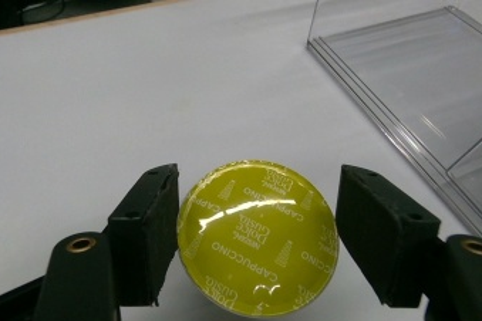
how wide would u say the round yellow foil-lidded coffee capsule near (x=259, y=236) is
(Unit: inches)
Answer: Just about 1.9 inches.
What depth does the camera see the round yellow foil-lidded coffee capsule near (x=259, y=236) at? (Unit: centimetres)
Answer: Maybe 9.1 centimetres.
